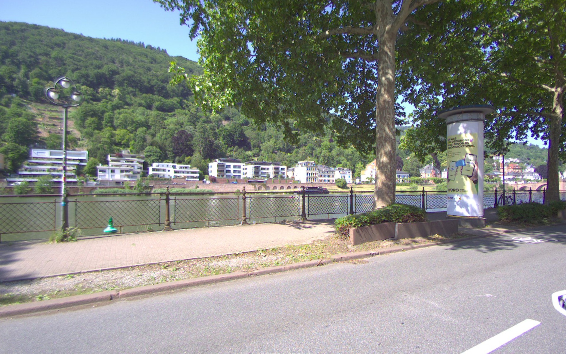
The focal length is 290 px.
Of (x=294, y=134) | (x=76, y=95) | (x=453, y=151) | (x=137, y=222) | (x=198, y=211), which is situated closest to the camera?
(x=76, y=95)

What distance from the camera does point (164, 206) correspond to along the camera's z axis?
28.8ft

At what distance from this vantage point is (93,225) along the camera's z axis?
7.77 m

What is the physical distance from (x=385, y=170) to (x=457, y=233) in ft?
9.45

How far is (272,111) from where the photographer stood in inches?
365

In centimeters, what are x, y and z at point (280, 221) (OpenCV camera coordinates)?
(-17, 145, 1036)

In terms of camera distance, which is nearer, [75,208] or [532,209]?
[75,208]

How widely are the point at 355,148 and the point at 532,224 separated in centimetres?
846

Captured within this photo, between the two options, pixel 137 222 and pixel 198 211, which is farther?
pixel 198 211

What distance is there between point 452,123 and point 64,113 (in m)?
12.5

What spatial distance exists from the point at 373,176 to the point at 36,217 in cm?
925

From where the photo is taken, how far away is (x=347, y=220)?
724cm

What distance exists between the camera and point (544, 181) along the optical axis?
1595 centimetres

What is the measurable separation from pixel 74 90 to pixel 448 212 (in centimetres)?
1269

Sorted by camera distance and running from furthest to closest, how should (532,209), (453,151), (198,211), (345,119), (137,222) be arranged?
(345,119) > (532,209) > (453,151) > (198,211) > (137,222)

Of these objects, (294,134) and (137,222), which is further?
(294,134)

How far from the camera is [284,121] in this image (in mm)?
10505

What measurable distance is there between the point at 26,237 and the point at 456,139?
1370 centimetres

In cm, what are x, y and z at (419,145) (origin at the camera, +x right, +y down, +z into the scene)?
(1007, -242, 2174)

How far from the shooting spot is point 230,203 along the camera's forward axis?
981 cm

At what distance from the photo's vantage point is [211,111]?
26.5ft

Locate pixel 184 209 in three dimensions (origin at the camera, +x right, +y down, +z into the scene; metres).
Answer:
(-3.14, 0.92, 9.08)

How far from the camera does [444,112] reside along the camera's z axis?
37.8 feet
